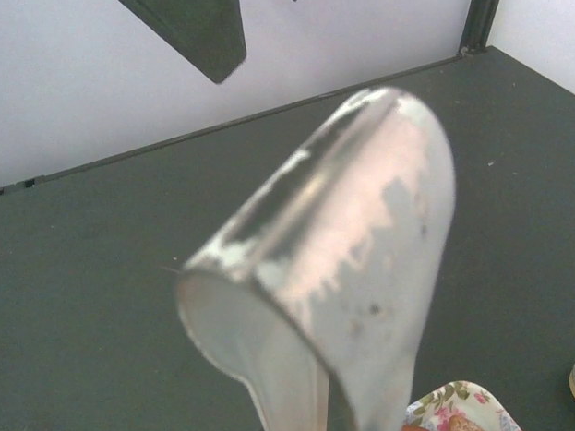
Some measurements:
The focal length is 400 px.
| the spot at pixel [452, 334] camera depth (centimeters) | 28 |
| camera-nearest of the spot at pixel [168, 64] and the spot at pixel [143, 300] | spot at pixel [143, 300] |
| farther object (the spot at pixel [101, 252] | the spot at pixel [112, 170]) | spot at pixel [112, 170] |
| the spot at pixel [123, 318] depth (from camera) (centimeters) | 31 |
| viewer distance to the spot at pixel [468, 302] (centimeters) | 30 |
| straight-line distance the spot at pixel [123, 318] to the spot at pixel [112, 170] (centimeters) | 18 |
